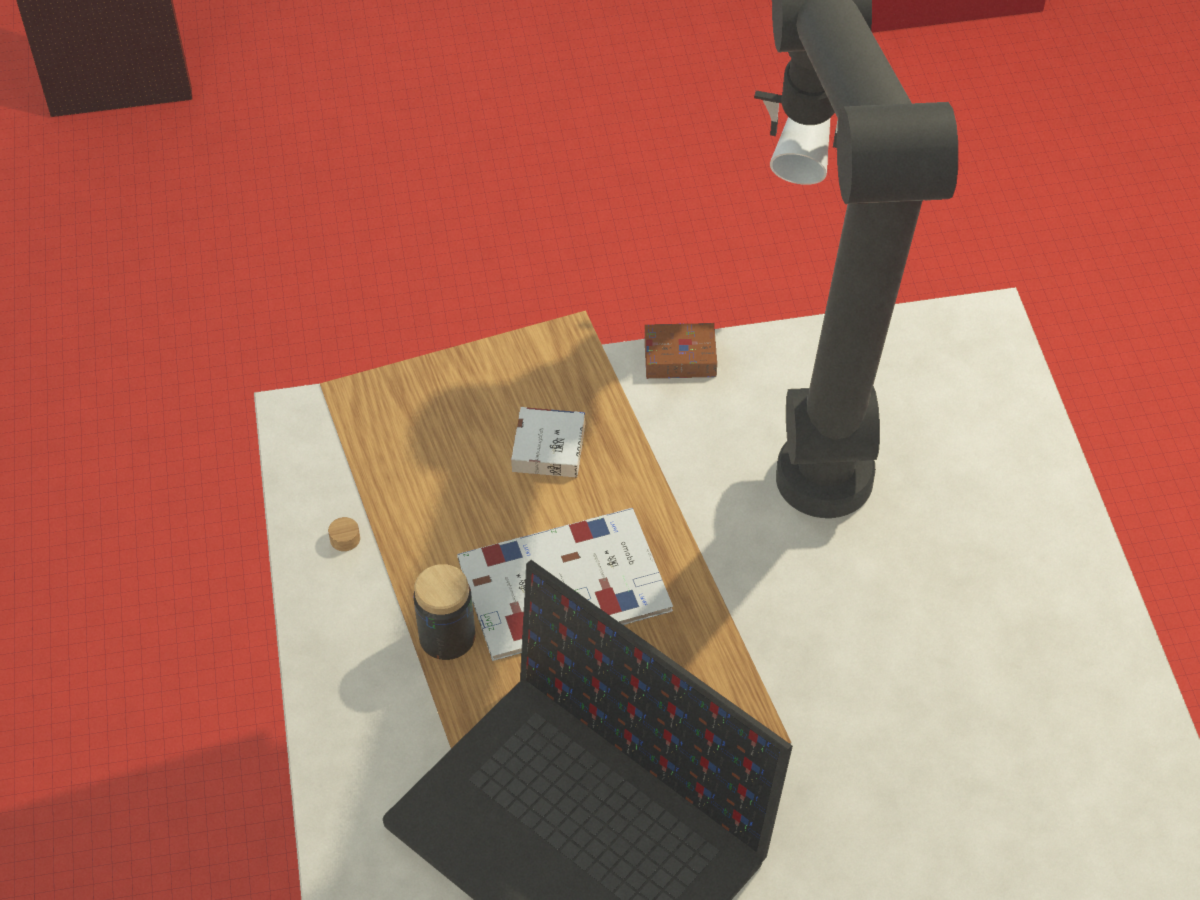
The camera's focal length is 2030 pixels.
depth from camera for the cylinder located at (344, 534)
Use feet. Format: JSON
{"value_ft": 7.9}
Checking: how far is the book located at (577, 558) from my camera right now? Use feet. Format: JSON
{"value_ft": 7.9}
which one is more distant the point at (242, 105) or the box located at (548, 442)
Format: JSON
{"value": "point at (242, 105)"}
